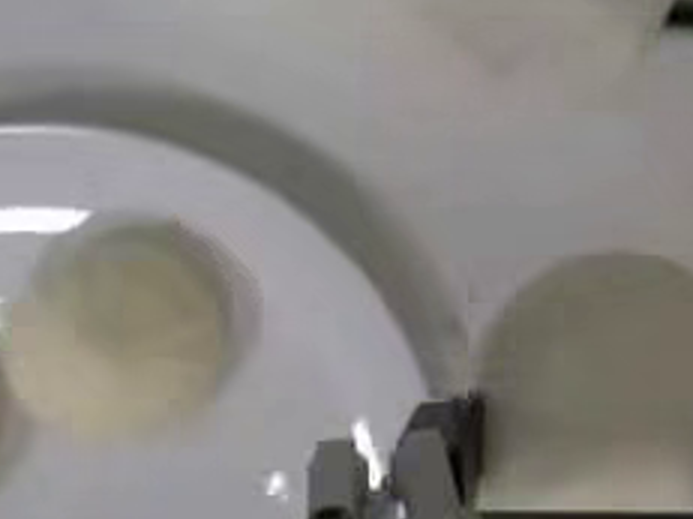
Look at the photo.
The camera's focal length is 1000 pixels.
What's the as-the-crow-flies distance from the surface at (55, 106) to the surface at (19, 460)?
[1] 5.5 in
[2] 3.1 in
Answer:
[1]
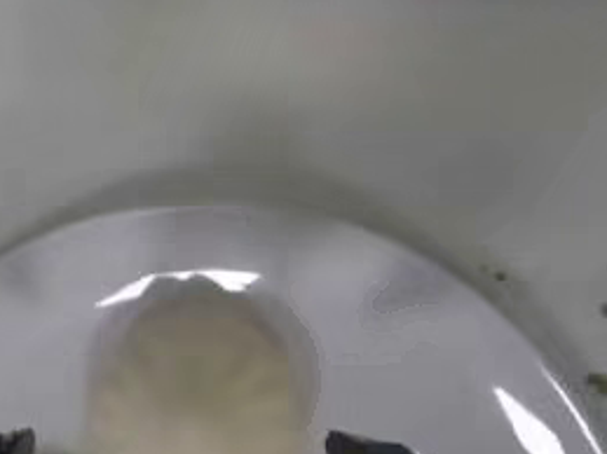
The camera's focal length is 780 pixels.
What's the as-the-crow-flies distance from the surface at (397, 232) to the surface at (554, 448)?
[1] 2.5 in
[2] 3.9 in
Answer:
[2]
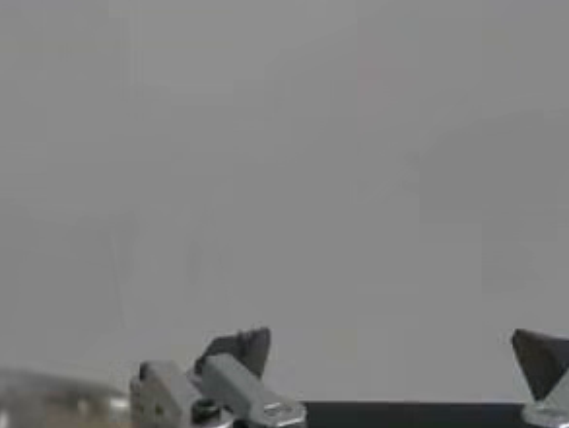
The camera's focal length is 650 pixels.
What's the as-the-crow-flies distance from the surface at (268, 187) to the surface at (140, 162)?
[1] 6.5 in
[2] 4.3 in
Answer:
[1]
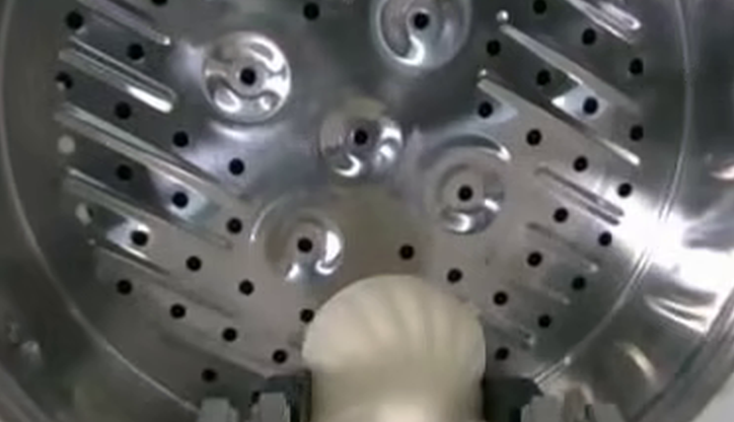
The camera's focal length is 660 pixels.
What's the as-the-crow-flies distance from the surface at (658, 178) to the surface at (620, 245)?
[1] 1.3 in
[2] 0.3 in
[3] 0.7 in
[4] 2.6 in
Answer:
[1]
